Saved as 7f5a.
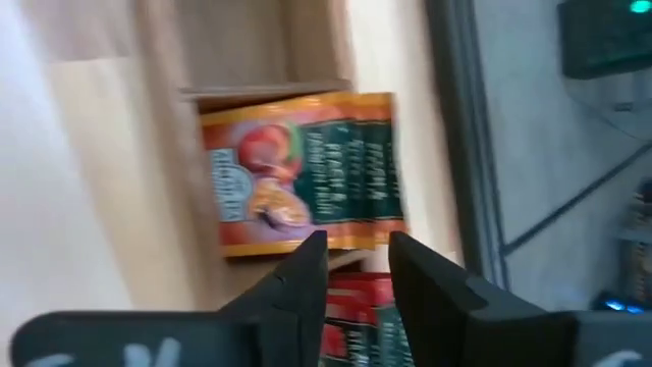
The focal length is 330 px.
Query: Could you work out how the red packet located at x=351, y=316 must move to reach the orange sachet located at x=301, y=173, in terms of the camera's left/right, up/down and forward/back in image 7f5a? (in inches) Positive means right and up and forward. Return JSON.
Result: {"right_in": -0.8, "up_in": 2.2, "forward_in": 0.2}
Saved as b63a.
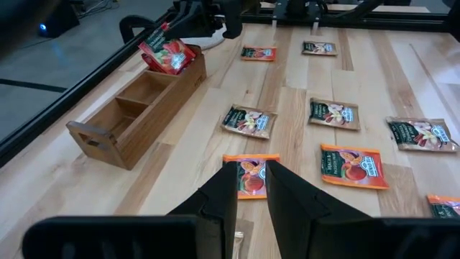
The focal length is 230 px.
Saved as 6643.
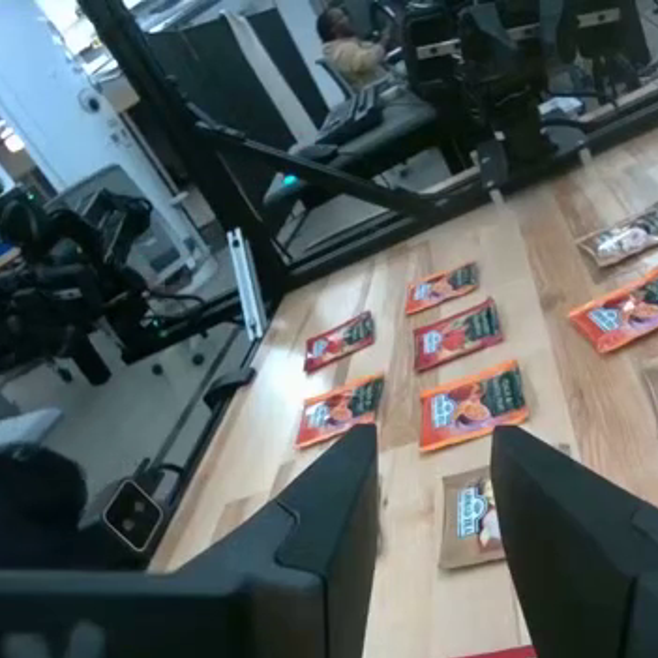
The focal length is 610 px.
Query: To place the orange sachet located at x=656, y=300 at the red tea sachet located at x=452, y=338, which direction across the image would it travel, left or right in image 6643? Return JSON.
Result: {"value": "left"}
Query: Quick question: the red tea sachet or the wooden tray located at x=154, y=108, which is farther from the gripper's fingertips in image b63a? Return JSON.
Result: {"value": "red tea sachet"}
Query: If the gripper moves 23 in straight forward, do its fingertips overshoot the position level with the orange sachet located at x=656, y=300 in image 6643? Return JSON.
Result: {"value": true}
